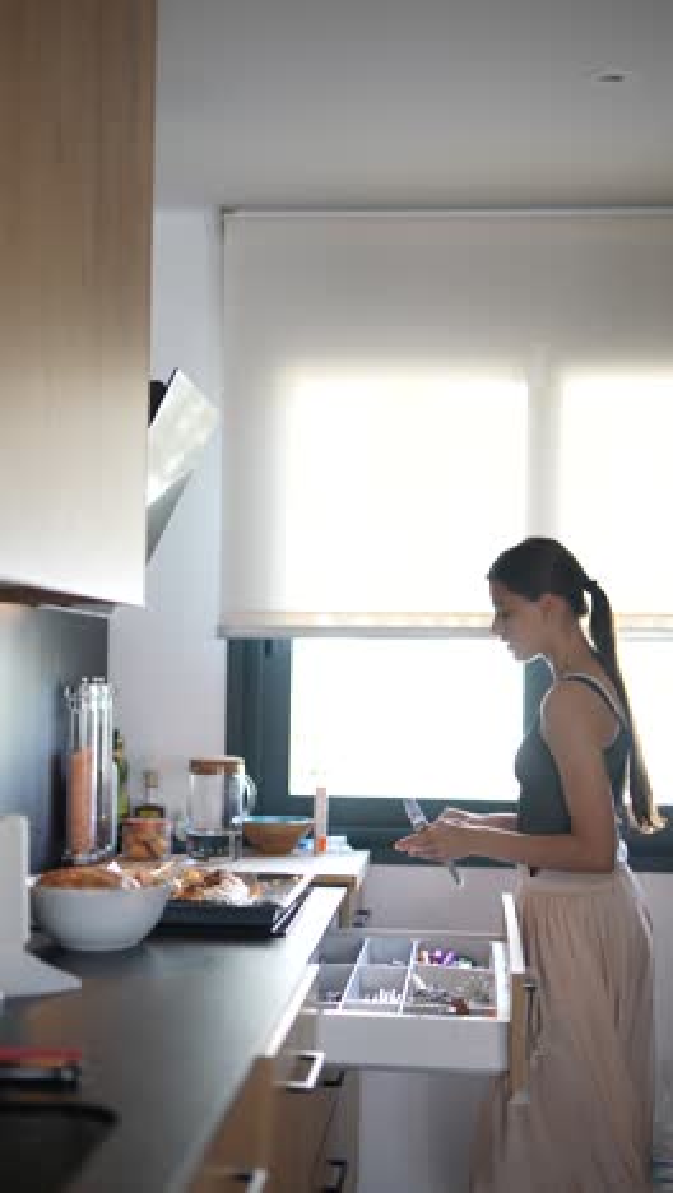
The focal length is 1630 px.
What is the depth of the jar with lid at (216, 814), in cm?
360.9
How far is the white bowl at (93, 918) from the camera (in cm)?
227.5
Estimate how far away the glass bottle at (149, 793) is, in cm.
387.3
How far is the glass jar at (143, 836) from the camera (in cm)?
351.2
